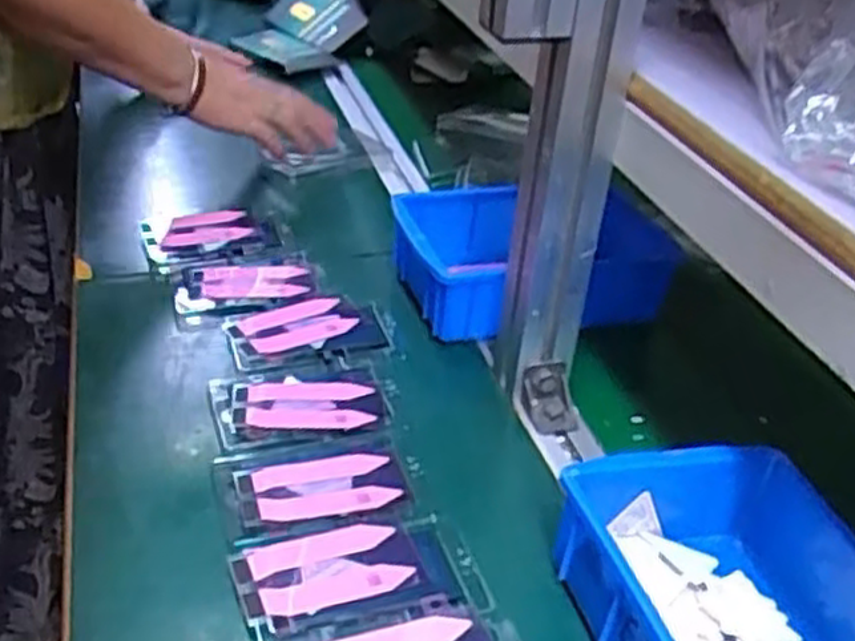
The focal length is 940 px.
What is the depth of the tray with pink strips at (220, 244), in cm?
82.9
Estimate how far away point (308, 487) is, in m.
0.573
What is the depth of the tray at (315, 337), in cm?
71.0
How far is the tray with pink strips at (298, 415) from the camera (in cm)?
63.8
